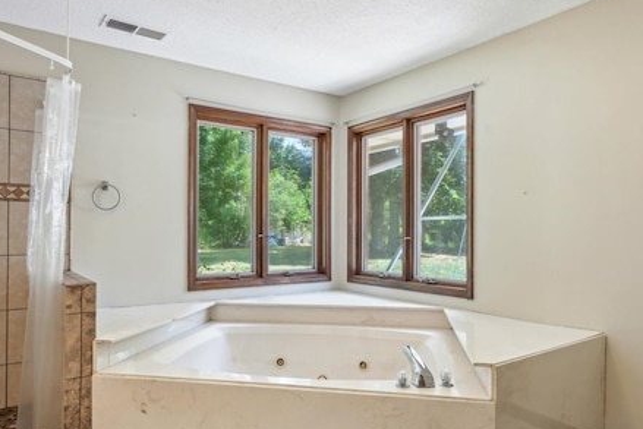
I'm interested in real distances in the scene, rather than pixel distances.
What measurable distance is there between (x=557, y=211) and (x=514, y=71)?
0.87 metres

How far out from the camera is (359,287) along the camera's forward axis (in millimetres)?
3691

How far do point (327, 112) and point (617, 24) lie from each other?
215 centimetres

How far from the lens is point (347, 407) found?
5.95 ft

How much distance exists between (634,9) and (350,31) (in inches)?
55.4

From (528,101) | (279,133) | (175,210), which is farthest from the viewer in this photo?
(279,133)

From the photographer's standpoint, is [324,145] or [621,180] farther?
[324,145]

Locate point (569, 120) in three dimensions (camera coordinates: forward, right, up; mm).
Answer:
(2439, 1317, 497)

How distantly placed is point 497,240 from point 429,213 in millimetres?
621

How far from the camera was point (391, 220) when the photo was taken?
355cm

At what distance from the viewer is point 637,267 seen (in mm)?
2148

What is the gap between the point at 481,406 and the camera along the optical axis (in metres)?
1.73

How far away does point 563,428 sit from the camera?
201cm

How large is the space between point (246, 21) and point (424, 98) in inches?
53.2

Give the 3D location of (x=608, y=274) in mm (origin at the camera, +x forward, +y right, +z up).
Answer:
(2248, 1426, -301)

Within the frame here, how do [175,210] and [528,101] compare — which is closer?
[528,101]

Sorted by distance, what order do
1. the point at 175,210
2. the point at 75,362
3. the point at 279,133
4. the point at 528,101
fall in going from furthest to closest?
the point at 279,133 > the point at 175,210 > the point at 528,101 > the point at 75,362

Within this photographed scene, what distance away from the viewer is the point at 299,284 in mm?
3680

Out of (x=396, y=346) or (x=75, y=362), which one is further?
(x=396, y=346)

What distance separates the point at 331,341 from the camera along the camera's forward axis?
2.82 meters

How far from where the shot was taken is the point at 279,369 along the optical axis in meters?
2.78

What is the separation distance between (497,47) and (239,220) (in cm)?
212

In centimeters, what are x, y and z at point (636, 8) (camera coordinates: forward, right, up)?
(219, 149, 97)
